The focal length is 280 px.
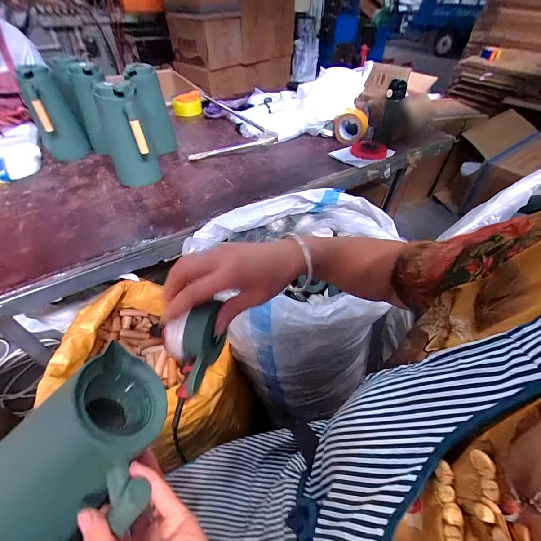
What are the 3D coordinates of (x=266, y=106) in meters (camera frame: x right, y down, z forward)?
(-0.018, -0.765, 1.297)

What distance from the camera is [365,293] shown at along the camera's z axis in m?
0.403

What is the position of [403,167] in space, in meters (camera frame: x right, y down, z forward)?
(0.545, -0.420, 1.139)

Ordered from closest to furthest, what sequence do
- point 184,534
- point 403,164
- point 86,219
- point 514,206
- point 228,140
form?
1. point 184,534
2. point 514,206
3. point 86,219
4. point 403,164
5. point 228,140

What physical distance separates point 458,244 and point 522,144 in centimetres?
201.1

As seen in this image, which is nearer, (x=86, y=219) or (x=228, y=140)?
(x=86, y=219)

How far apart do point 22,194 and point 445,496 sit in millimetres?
1124

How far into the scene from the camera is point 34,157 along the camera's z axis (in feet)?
3.157

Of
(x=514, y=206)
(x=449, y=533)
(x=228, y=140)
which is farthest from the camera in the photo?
(x=228, y=140)

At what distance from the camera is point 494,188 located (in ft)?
5.495

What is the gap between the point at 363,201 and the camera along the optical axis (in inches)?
27.25

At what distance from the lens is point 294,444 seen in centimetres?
42.7

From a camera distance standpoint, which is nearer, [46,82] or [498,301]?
[498,301]

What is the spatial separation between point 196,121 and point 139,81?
1.329ft

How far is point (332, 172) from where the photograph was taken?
0.939m

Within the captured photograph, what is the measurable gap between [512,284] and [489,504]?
144mm

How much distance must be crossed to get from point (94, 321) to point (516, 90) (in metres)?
2.950

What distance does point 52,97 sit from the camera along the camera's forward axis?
88.4 cm

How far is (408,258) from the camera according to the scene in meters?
0.355

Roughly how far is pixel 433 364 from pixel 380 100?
1.182 meters

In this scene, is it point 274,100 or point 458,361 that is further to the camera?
point 274,100

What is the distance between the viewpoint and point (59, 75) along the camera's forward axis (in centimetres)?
92.3

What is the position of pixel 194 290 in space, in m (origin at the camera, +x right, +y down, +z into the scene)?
(-0.074, 0.019, 0.270)
